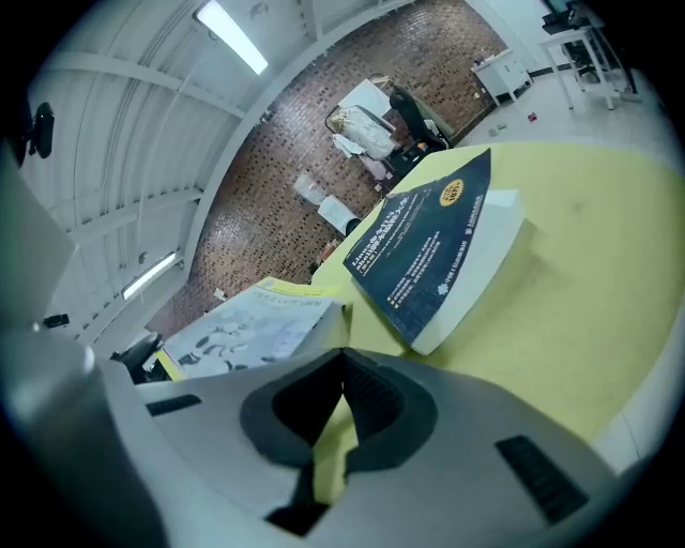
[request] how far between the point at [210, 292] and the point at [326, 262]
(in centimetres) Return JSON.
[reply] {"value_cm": 442}
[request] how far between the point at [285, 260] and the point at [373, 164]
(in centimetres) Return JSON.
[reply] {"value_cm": 224}
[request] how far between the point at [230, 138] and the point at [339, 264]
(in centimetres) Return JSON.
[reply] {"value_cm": 311}
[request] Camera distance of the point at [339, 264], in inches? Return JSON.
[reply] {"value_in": 19}
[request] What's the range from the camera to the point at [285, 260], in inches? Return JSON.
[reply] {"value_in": 120}
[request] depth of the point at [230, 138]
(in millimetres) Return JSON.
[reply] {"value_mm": 1868}
